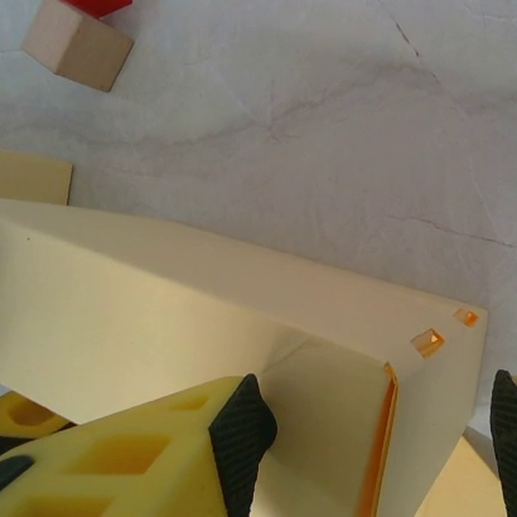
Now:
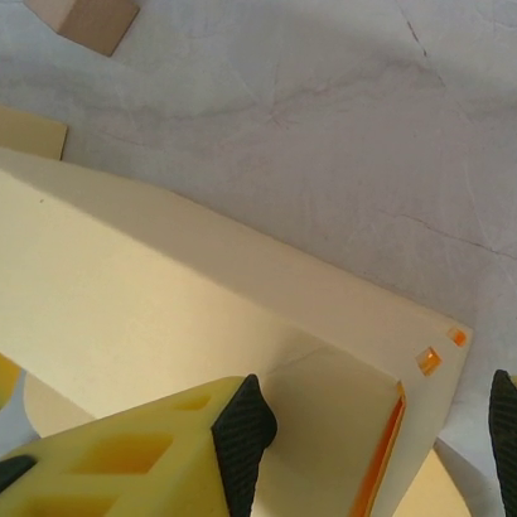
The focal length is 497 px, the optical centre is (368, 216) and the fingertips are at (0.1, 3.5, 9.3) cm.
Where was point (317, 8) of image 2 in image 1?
[305, 22]
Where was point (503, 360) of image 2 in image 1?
out of view
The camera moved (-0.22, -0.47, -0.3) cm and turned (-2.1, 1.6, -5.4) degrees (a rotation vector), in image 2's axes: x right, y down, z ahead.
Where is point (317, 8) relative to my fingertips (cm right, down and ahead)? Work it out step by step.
In image 1: (305, 22)
Lens distortion: small
With the camera's turn undone = (305, 22) rotated by (2.1, -1.6, 5.4) degrees = (310, -6)
Parallax in y = -6 - 8 = -14 px
Pixels from centre = -6 - 216 = -222 px
Depth = (focal length * move down - pixels from centre * move ahead) / parallax = (497 * (-0.47) - (-222) * (-0.3)) / (-14) = (-233.59 - 66.6) / (-14) = -300.19 / (-14) = 21.4 cm
Right of the camera = (x - centre x) * depth / focal length = (317 - 368) * 21.4 / 497 = -2.2 cm
Down from the camera = (y - centre y) * depth / focal length = (8 - 216) * 21.4 / 497 = -9.0 cm
From the fingertips = (right, down, depth) - fingertips = (-2.2, -9.0, 21.4) - (0.1, 3.5, 9.3) = (-2.3, -12.5, 12.1) cm
Would closing now pinch that exact spot? no
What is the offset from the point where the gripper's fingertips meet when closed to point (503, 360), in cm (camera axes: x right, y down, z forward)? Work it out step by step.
In image 1: out of view, so can't triangulate
Depth by eye ~ 17.7 cm
Right of the camera = (x - centre x) * depth / focal length = (503 - 368) * 17.7 / 497 = 4.8 cm
Down from the camera = (y - centre y) * depth / focal length = (360 - 216) * 17.7 / 497 = 5.1 cm
From the fingertips = (right, down, depth) - fingertips = (4.8, 5.1, 17.7) - (0.1, 3.5, 9.3) = (4.7, 1.6, 8.4) cm
Would closing now pinch that exact spot? no
